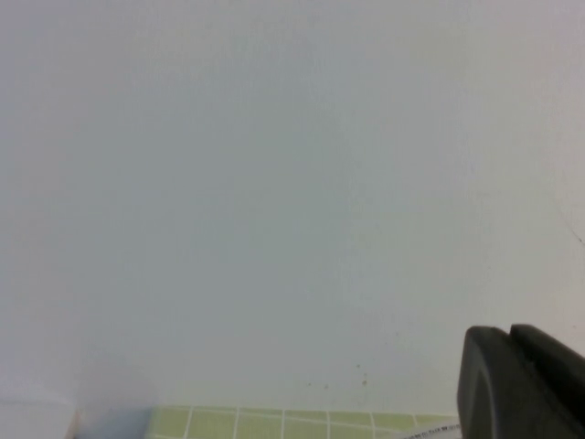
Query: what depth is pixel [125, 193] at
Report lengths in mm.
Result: 534
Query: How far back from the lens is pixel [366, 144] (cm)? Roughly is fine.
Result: 54
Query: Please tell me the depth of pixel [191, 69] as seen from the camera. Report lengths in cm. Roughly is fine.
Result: 49
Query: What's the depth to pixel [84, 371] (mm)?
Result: 600
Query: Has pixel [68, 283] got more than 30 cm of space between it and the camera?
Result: yes
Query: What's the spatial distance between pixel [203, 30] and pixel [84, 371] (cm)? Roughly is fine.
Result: 38
